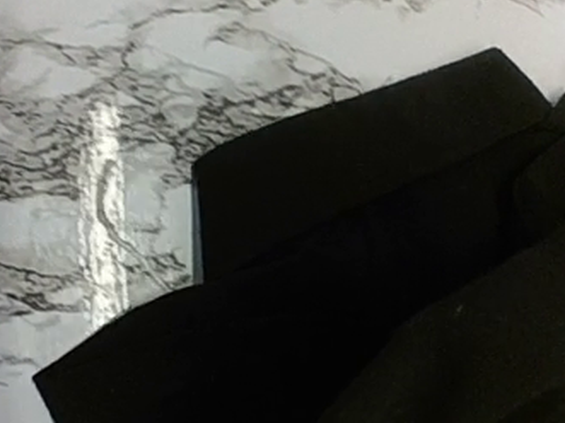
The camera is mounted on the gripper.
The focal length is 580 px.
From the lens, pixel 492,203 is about 21.5cm away.
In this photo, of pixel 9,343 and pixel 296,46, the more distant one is pixel 296,46.
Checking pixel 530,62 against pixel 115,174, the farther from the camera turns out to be pixel 530,62.
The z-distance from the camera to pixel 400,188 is 20.2cm.
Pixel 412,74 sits 22.4cm from the camera.
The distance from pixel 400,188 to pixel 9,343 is 13.9cm.
